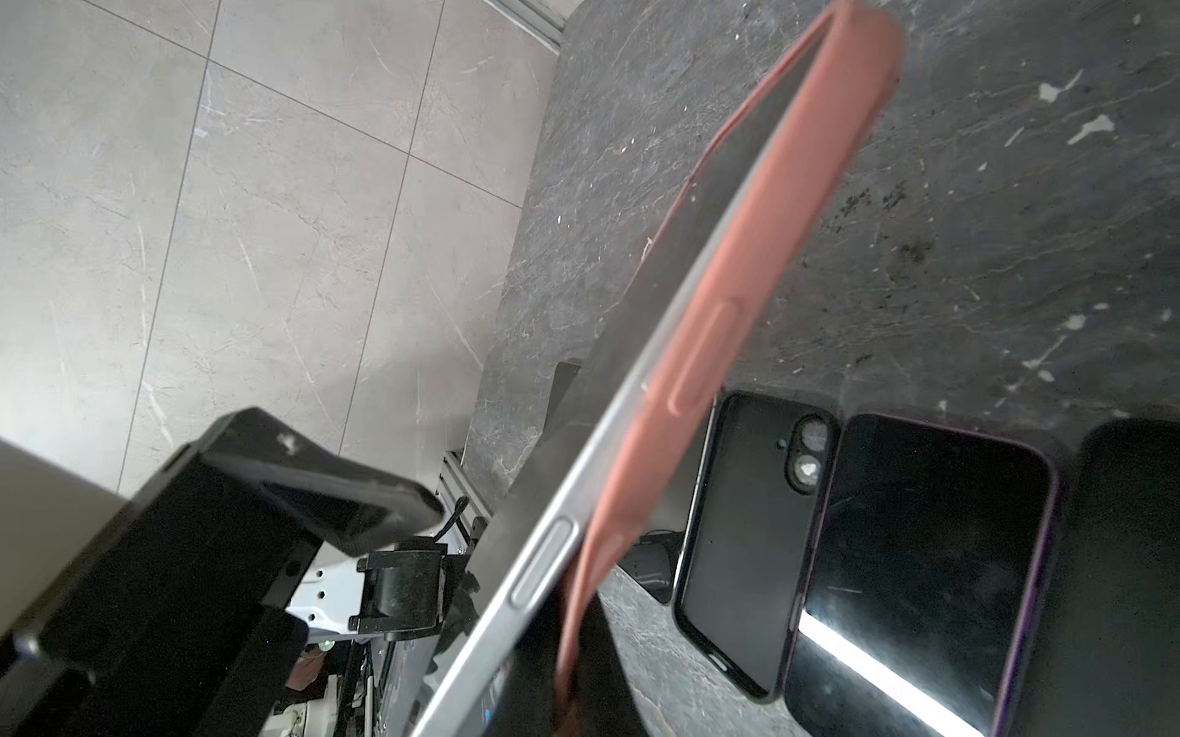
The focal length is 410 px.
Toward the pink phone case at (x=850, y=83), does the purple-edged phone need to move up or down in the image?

up

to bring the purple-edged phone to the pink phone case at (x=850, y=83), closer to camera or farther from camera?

closer

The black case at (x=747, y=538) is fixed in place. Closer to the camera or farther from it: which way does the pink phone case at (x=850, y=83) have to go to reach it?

farther

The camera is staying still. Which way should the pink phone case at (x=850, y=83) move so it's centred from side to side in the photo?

left

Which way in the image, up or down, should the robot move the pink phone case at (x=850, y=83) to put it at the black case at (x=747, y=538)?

down

